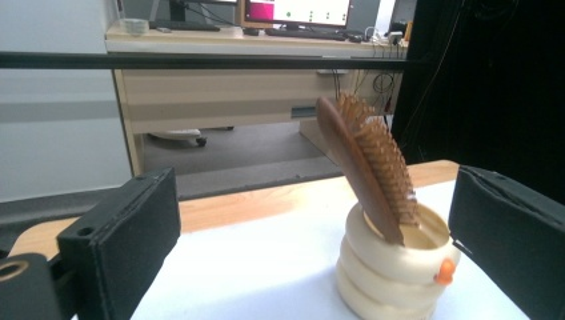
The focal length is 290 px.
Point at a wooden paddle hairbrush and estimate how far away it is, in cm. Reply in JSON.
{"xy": [360, 140], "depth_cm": 18.7}
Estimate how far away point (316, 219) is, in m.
0.415
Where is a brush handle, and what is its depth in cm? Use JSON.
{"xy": [356, 167], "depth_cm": 19.1}
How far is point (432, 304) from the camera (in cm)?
27.2
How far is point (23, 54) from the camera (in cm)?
77.6
